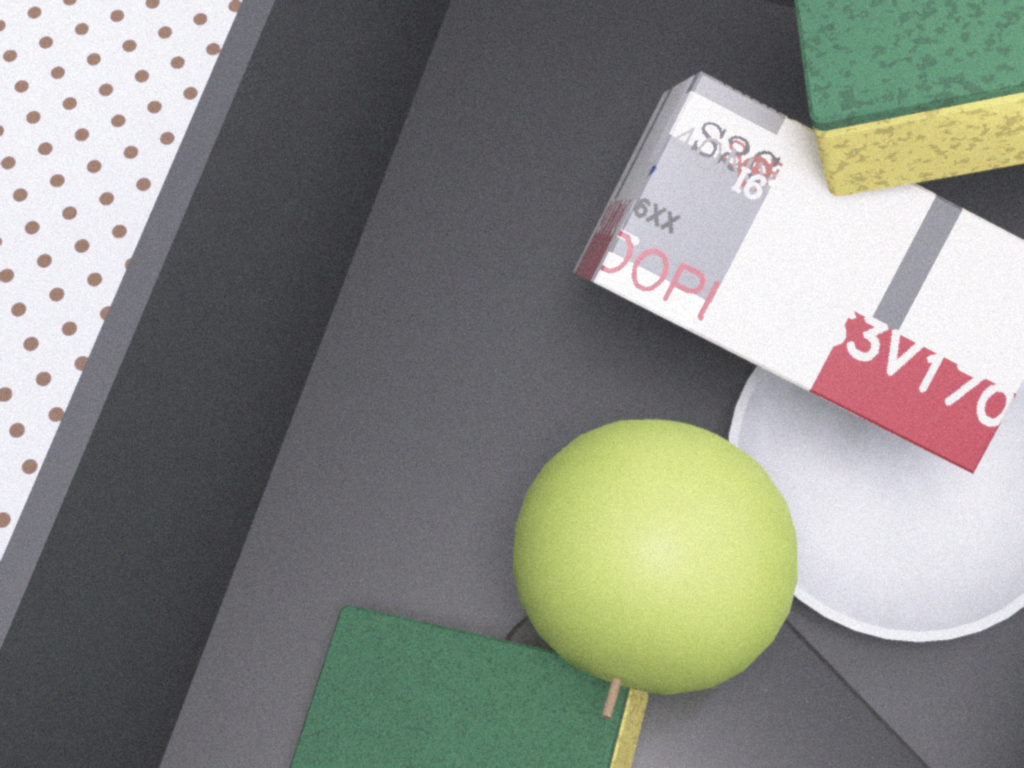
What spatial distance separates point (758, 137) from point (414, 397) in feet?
0.533

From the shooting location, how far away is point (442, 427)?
0.504 m

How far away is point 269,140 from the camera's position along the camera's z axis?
0.393 meters

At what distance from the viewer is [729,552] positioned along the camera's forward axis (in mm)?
373

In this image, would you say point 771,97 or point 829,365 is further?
point 771,97

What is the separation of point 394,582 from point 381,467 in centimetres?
3.9

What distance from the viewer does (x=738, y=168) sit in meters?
0.402

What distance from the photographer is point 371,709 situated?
0.441 meters

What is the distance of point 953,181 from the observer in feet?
1.745

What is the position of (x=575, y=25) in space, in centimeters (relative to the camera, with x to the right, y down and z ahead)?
(2.4, -13.3, 55.3)

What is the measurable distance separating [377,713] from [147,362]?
14.3 centimetres

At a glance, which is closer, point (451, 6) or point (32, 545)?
point (32, 545)

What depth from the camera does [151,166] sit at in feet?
1.769

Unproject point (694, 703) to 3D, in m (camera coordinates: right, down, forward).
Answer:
(0.057, 0.100, 0.466)

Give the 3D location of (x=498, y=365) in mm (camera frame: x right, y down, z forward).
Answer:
(-5, -6, 511)

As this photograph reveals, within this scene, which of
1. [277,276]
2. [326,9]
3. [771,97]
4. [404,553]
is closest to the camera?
[326,9]

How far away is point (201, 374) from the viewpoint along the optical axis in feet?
1.294

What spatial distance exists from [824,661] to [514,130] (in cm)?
21.6

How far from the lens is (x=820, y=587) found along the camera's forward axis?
47.2 cm

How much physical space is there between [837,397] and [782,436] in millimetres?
86

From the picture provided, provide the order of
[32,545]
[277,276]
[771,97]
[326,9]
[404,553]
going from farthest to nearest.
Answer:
[771,97]
[404,553]
[277,276]
[326,9]
[32,545]

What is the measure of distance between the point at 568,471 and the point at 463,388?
0.406ft
